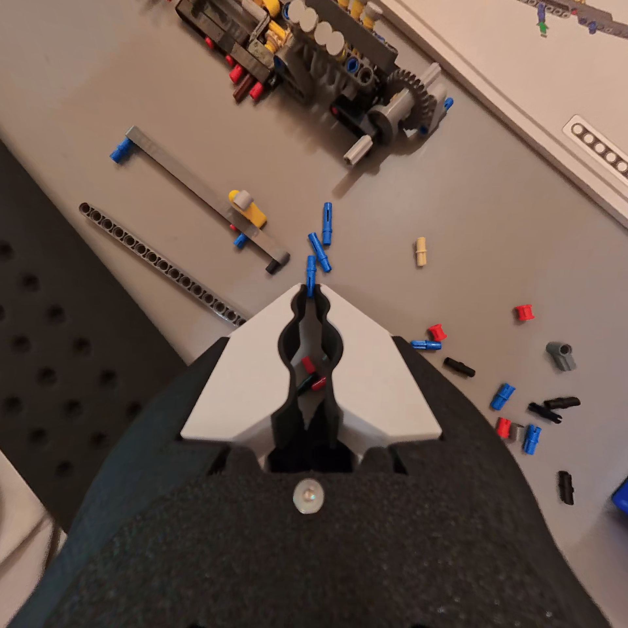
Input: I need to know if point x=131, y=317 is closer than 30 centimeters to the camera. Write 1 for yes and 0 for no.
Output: 1
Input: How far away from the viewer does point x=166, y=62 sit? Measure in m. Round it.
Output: 0.16 meters
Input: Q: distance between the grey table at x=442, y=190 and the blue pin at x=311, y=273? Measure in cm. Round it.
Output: 9 centimeters
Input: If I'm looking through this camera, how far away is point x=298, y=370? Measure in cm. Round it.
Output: 15 centimeters
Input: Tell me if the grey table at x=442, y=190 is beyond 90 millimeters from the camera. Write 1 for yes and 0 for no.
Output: 1
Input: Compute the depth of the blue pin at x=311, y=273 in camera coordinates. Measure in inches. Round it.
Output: 6 inches
